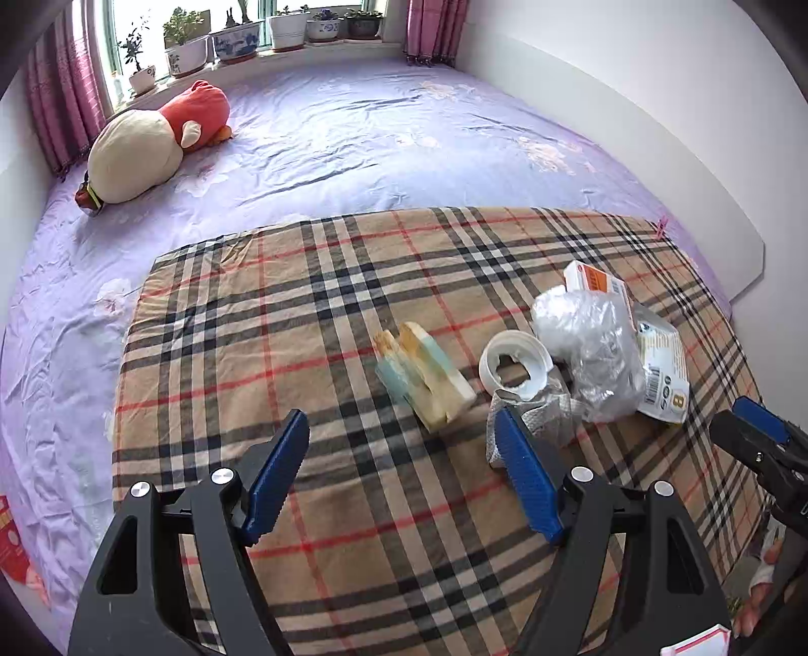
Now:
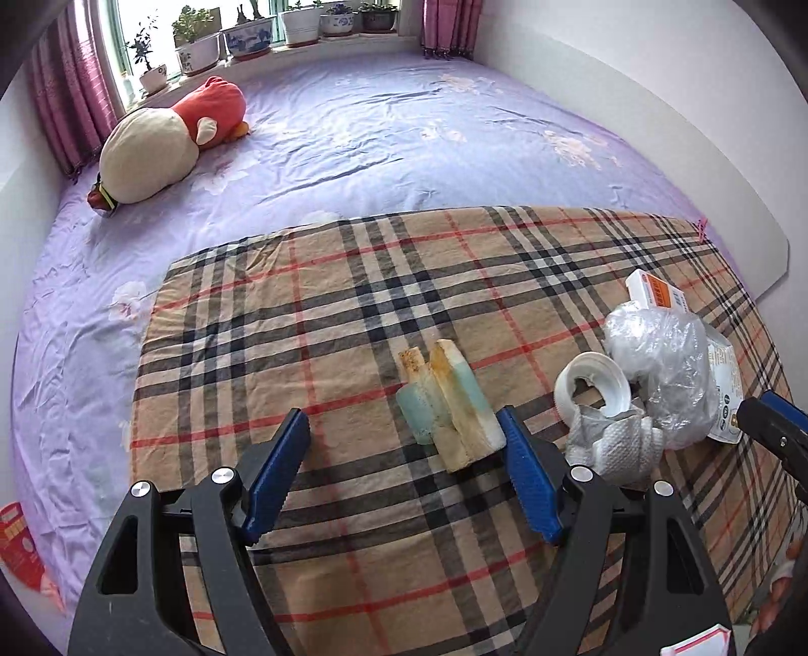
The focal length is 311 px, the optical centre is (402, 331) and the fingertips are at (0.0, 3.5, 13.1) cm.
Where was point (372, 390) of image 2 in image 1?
[317, 358]
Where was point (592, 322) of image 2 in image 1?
[523, 306]
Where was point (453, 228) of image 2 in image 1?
[400, 226]
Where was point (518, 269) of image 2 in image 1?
[455, 261]
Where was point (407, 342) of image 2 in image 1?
[349, 321]
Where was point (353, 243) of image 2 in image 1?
[311, 240]
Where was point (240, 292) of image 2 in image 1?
[214, 281]
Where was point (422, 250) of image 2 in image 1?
[370, 246]
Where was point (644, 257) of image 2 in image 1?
[588, 251]
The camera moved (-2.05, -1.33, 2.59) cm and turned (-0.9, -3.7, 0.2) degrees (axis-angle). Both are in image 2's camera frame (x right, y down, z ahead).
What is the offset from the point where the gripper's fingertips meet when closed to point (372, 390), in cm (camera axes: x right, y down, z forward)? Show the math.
Match in image 1: (317, 358)
Lens distortion: small
With the camera's turn undone = (317, 358) rotated by (0.9, 3.7, -0.2) degrees = (338, 353)
Parallax in y = 353 − 390 = -37 px
Pixels from centre = 353 − 331 = 22 px
Depth = (focal length × move down − pixels from centre × move ahead) ÷ parallax = (311 × (-1.33) − 22 × 2.59) ÷ (-37) = (-413.63 − 56.98) ÷ (-37) = -470.61 ÷ (-37) = 12.7 cm
Right of the camera = (x − centre x) × depth ÷ focal length = (372 − 402) × 12.7 ÷ 311 = -1.2 cm
Down from the camera = (y − centre y) × depth ÷ focal length = (390 − 331) × 12.7 ÷ 311 = 2.4 cm
Offset = (right, down, depth) − fingertips = (-1.2, 2.4, 12.7) − (0.0, 3.5, 13.1) = (-1.2, -1.1, -0.4) cm
Between the fingers? maybe
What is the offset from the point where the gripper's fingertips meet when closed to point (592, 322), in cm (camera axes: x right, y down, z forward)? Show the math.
Match in image 1: (523, 306)
Lens distortion: too large to triangulate
Depth by eye ≈ 15.4 cm
Right of the camera ≈ 10.9 cm
Down from the camera ≈ -0.5 cm
Offset = (right, down, depth) − fingertips = (10.9, -0.5, 15.4) − (0.0, 3.5, 13.1) = (10.9, -4.0, 2.3) cm
Between the fingers? no
